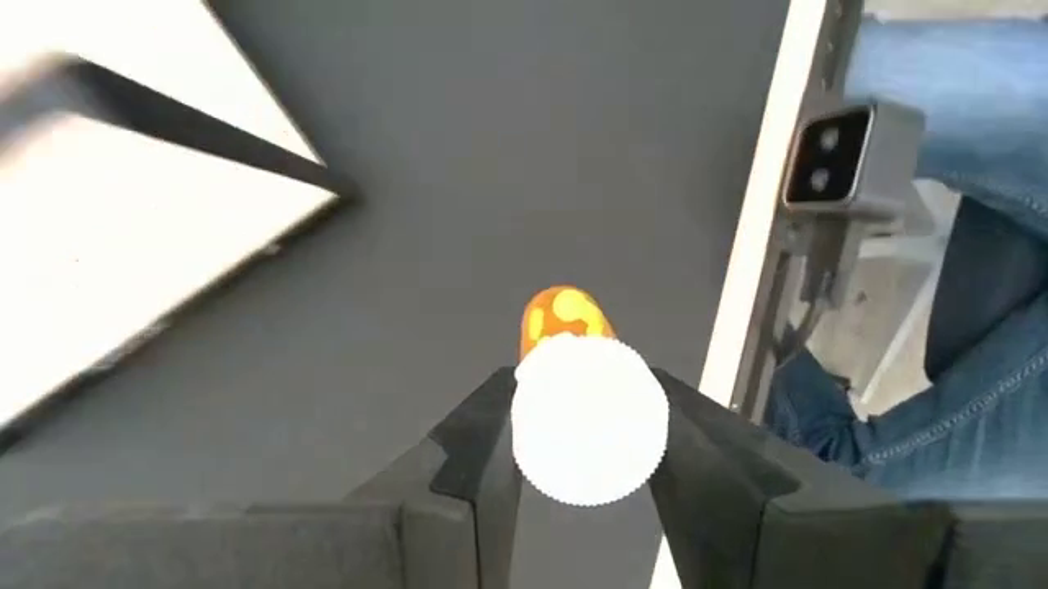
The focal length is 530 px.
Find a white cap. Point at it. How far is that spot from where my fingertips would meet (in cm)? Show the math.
Where the fingertips would meet: pixel (577, 392), depth ≈ 11.0 cm
White cap: pixel (591, 406), depth ≈ 8.4 cm
Forward = object depth - fingertip depth = 8.4 - 11.0 = -2.6 cm
Right of the fingertips ≈ 0.0 cm
Down from the fingertips ≈ -0.2 cm
Distance = √(forward² + right² + down²) = √((-2.6)² + 0.0² + (-0.2)²) = 2.6 cm
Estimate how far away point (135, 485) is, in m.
0.241
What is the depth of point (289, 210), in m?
0.192
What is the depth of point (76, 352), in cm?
18.8
